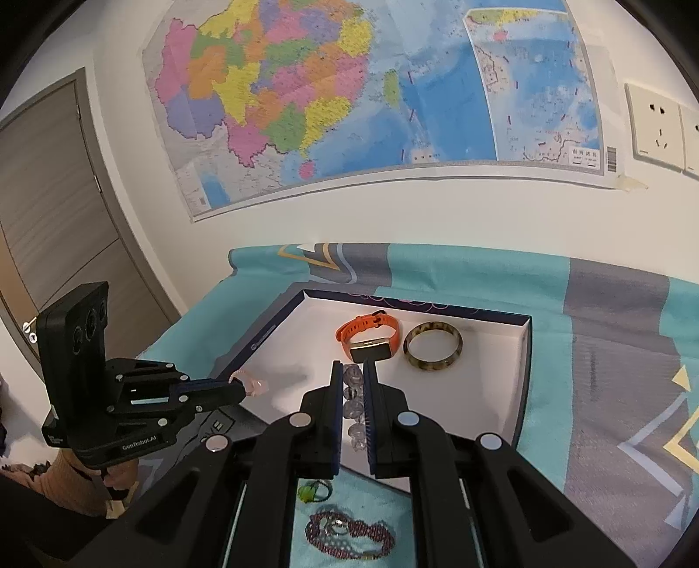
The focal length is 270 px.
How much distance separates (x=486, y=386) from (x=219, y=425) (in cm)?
28.4

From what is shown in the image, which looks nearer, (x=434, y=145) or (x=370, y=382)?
(x=370, y=382)

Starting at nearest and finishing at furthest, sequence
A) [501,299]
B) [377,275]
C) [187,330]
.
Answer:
[501,299] < [377,275] < [187,330]

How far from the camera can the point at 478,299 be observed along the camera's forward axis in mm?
319

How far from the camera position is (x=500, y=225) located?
0.931ft

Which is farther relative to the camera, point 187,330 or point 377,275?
point 187,330

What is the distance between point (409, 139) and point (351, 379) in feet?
0.947

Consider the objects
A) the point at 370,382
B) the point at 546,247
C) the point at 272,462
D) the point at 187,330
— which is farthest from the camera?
the point at 187,330

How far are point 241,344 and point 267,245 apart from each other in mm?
269

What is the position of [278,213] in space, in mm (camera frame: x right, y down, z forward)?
(-137, -169, 477)

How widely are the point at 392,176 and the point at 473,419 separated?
0.297 m

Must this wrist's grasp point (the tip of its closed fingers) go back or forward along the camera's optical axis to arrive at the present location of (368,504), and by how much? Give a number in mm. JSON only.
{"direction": "forward", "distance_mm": 32}

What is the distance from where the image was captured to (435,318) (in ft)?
0.934

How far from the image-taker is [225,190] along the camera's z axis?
515mm

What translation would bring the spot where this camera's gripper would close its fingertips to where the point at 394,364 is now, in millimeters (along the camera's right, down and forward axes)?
(43, 27, 136)

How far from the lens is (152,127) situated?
504 mm

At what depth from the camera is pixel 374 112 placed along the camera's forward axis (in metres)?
0.273

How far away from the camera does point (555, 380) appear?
0.609ft

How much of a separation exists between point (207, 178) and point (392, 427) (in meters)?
0.660

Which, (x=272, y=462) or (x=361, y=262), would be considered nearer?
(x=272, y=462)

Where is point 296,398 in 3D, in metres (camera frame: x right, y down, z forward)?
(-0.057, 0.100, 0.265)

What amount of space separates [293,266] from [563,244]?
45.6 centimetres

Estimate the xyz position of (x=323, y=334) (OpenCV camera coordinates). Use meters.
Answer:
(-0.034, 0.040, 0.332)

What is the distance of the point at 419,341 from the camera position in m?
0.279

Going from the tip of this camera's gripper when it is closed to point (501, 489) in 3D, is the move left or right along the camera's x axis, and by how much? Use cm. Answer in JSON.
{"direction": "right", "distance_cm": 3.6}

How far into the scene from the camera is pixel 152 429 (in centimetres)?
12.0

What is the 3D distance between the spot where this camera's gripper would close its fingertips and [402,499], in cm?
12.0
